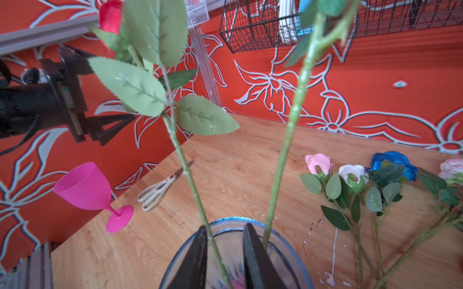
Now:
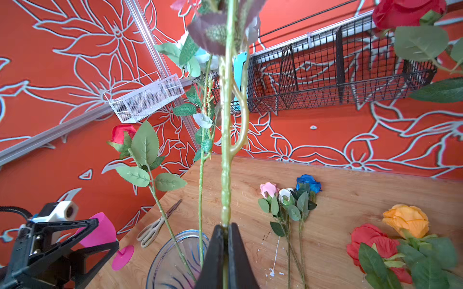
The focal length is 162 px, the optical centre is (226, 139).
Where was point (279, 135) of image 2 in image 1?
[335, 95]
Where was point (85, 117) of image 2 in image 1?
[68, 27]
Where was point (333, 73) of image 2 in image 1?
out of view
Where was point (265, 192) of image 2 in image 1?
[316, 166]
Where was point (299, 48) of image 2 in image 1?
out of view
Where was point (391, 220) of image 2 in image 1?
out of view
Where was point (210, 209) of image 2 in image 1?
[230, 177]
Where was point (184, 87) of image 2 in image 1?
[211, 13]
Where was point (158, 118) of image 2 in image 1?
hidden
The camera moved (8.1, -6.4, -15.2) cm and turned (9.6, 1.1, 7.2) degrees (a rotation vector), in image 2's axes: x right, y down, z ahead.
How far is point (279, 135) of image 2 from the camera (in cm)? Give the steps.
In image 1: (335, 95)
Lens distortion: small
Corrected for the turn = (335, 95) rotated by (-9.6, -1.1, -7.2) degrees = (322, 111)
Shift in x = 322 - 279 = 43 px
Pixels from centre = 322 - 226 = 96 px
Depth = (focal length * move right - pixels from centre * move ahead) / shift = (162 * 8.1 - 96 * (-15.2)) / 43 = (1312.2 - (-1459.2)) / 43 = 2771.4 / 43 = 64.5 cm
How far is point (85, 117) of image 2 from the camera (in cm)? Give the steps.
In image 1: (68, 27)
Lens distortion: small, but non-square pixels can throw off triangulation
Depth ≈ 56.9 cm
